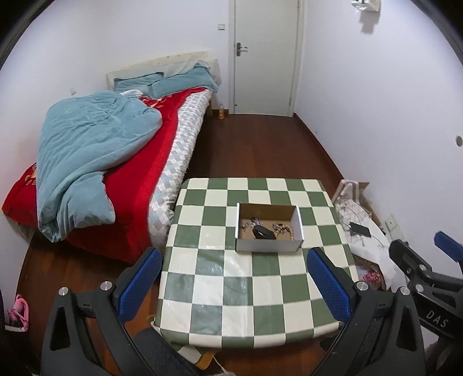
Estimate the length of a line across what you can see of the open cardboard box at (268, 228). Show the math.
Physical size ≈ 14.2 cm
Edges: (268, 252), (269, 204)
Size in the image = √((269 − 268)² + (252 − 204)²) = 48 px
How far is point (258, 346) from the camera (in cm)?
30.5
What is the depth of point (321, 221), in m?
0.552
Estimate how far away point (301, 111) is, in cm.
205.7
